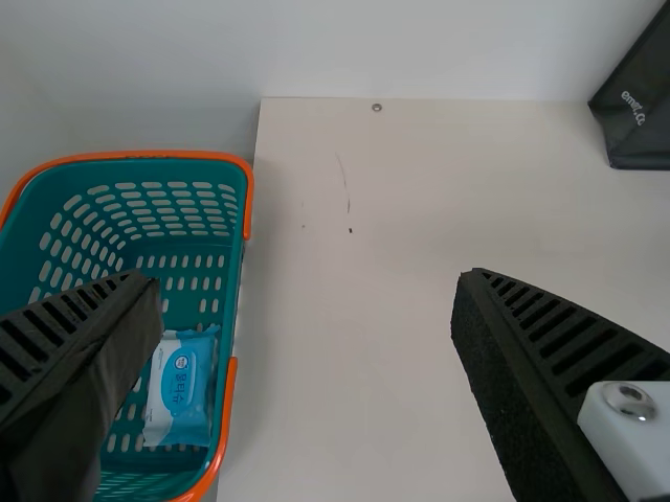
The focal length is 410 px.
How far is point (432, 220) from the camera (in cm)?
50.9
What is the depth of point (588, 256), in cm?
48.6
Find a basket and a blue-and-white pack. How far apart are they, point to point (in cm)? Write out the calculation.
Basket: at (85, 219), depth ≈ 53.9 cm
Blue-and-white pack: at (178, 403), depth ≈ 49.3 cm
Difference across the image ≈ 26.8 cm
Depth difference = 53.9 - 49.3 = 4.6 cm
Distance = √(difference across the image² + depth difference²) = √(26.8² + 4.6²) = 27.2 cm
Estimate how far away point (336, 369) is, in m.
0.428
